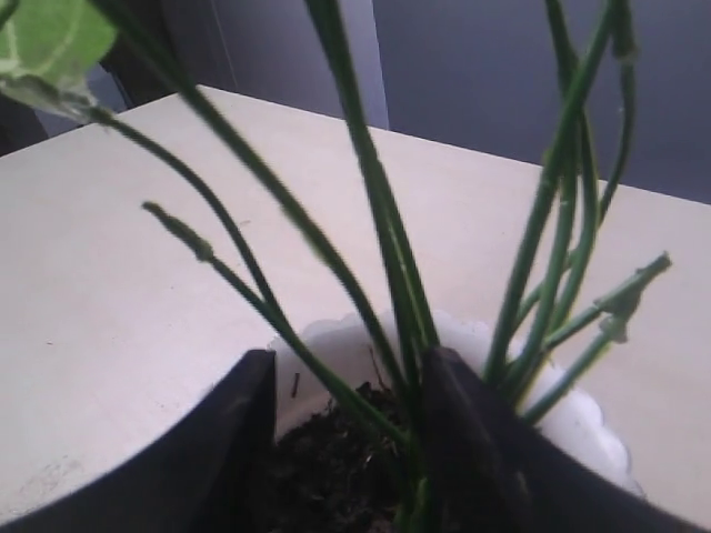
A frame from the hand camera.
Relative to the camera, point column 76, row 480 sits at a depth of 254 mm.
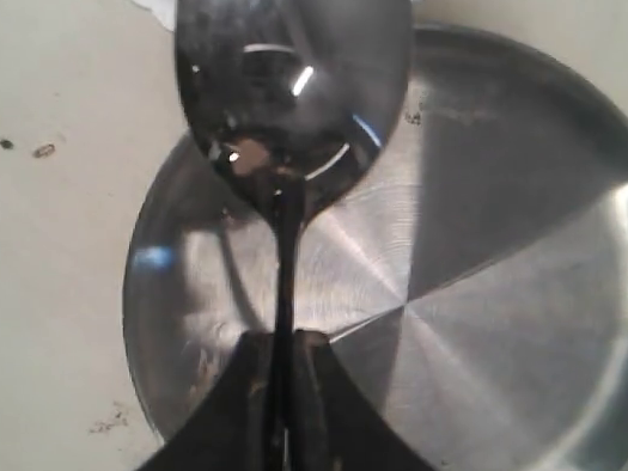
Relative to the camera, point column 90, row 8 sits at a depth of 255 mm.
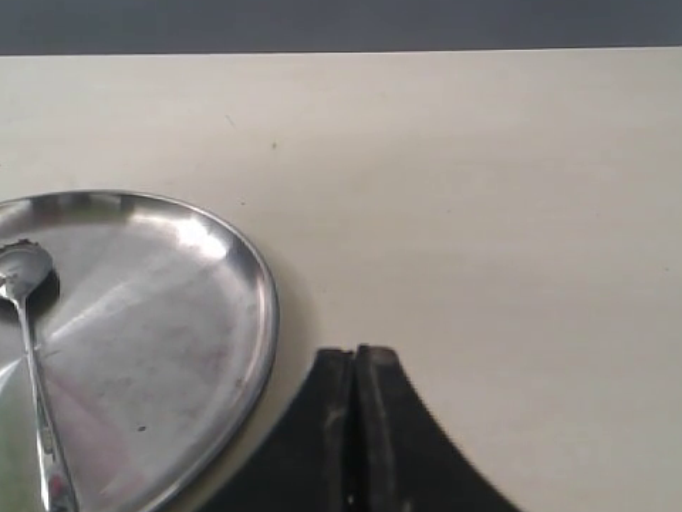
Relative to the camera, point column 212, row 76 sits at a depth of 612 mm.
